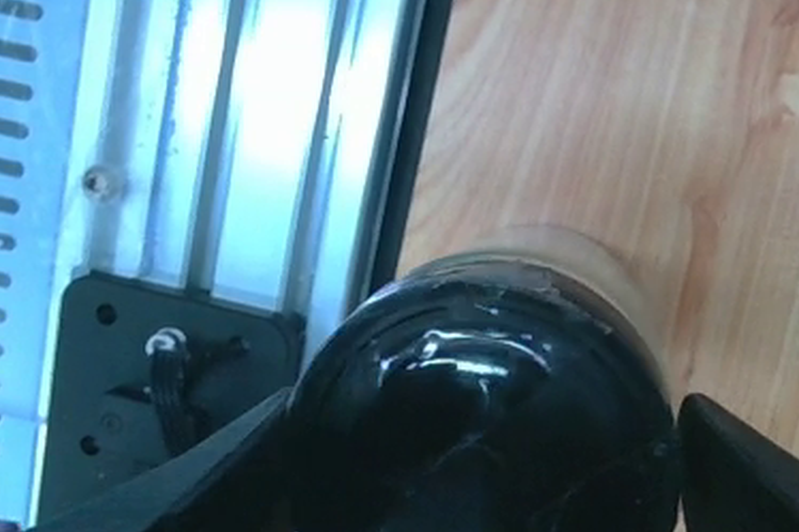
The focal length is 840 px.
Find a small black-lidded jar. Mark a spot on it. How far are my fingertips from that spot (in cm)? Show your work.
Where the fingertips would meet: pixel (490, 422), depth ≈ 14.9 cm
Small black-lidded jar: pixel (486, 503), depth ≈ 10.8 cm
Ahead = object depth - fingertip depth = 10.8 - 14.9 = -4.1 cm
Right of the fingertips ≈ 0.0 cm
Down from the fingertips ≈ 0.5 cm
Total distance = √(ahead² + right² + down²) = √((-4.1)² + 0.0² + 0.5²) = 4.1 cm
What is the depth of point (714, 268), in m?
0.224
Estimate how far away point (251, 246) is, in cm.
23.9
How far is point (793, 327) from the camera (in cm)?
22.4
